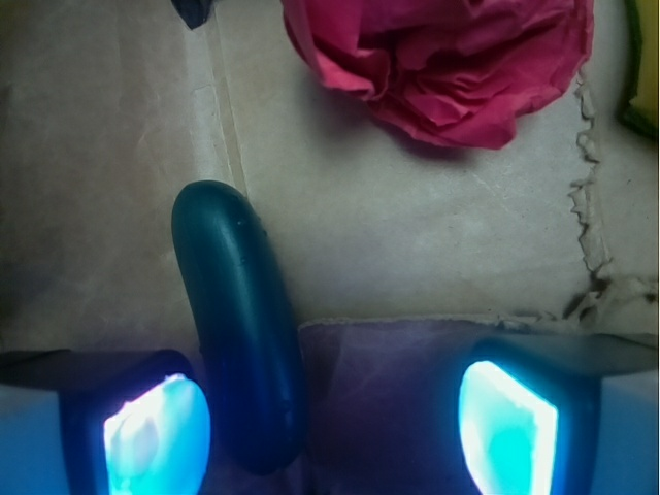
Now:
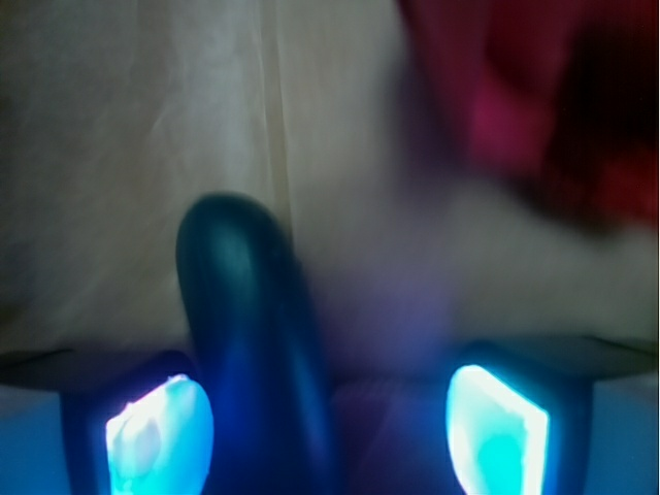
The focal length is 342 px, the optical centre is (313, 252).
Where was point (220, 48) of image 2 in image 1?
[182, 84]
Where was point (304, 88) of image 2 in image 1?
[247, 106]
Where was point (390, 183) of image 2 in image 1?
[315, 163]
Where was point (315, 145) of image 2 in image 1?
[260, 145]
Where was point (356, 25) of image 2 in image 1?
[277, 59]
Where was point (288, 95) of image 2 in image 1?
[236, 112]
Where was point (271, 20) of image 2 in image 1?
[218, 60]
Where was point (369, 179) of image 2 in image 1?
[301, 163]
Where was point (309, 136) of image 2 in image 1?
[255, 139]
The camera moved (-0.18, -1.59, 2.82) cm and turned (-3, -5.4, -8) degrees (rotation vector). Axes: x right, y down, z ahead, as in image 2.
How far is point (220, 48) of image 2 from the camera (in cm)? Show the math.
Match in image 1: (182, 84)
Lens distortion: too large to triangulate
Depth ≈ 7.5 cm
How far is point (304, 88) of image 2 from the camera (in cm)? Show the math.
Match in image 1: (247, 106)
Lens distortion: small
With the camera's turn undone = (247, 106) rotated by (3, 5.4, 8) degrees = (301, 80)
Shift in y = 80 − 88 = -8 px, too small to triangulate
Depth ≈ 7.2 cm
